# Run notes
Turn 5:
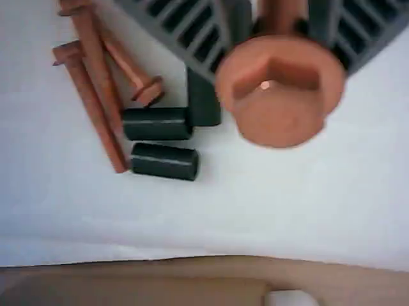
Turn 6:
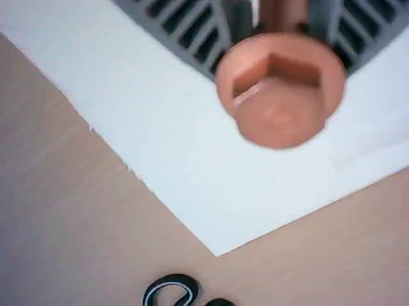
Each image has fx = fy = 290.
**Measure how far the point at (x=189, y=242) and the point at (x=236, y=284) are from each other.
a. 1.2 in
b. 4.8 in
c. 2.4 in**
c

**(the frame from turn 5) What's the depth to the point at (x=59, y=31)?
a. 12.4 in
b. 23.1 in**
a

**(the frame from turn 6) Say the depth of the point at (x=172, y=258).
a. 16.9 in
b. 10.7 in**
b

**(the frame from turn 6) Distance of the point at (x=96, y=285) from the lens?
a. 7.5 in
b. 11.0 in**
b

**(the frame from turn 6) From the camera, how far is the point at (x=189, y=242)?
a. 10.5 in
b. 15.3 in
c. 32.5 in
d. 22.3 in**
a

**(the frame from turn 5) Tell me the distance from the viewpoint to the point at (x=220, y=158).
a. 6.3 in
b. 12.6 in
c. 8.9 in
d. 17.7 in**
b

